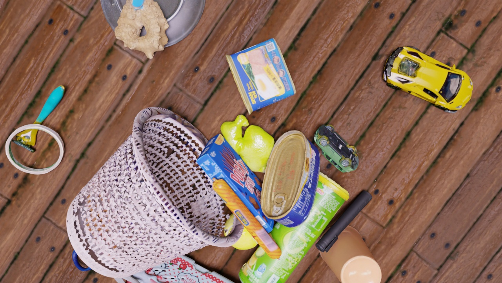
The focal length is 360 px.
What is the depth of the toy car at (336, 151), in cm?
59.7
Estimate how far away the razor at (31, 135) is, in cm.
61.0
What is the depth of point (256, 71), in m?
0.557
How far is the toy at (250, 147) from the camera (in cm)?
60.5
